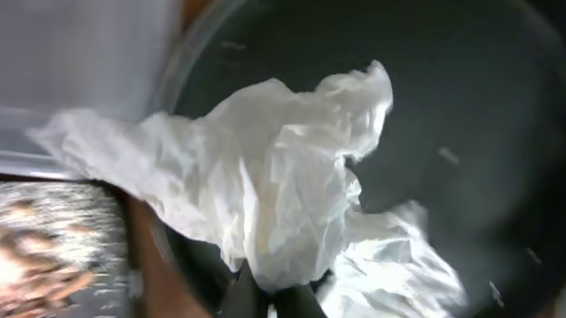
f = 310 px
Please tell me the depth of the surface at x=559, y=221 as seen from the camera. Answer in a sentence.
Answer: From the lens, the surface at x=559, y=221 is about 269 millimetres away.
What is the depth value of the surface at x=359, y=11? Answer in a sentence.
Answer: The distance from the camera to the surface at x=359, y=11 is 228 millimetres.
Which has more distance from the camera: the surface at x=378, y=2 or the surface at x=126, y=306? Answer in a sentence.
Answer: Depth comparison of the surface at x=126, y=306 and the surface at x=378, y=2: the farther is the surface at x=126, y=306.
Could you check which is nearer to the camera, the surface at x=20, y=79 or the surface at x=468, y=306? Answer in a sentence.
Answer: Of the surface at x=20, y=79 and the surface at x=468, y=306, the lower depth value goes to the surface at x=20, y=79.
